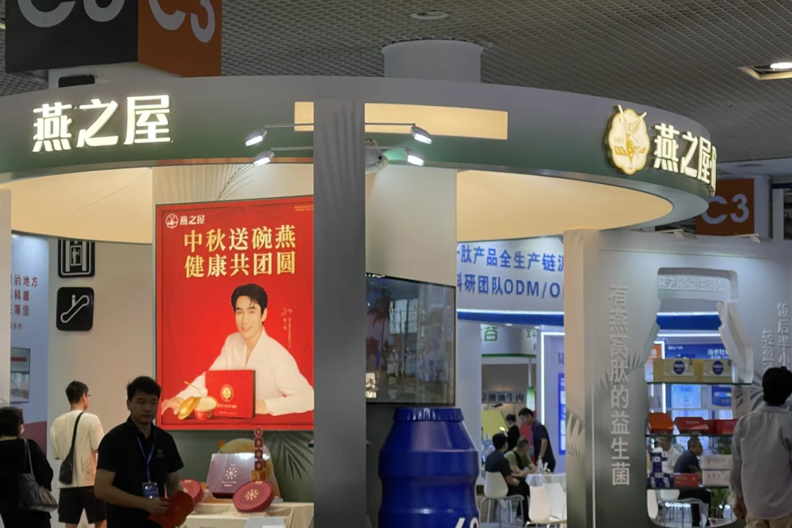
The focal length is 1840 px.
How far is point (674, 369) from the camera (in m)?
17.966
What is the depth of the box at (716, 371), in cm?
1824.6
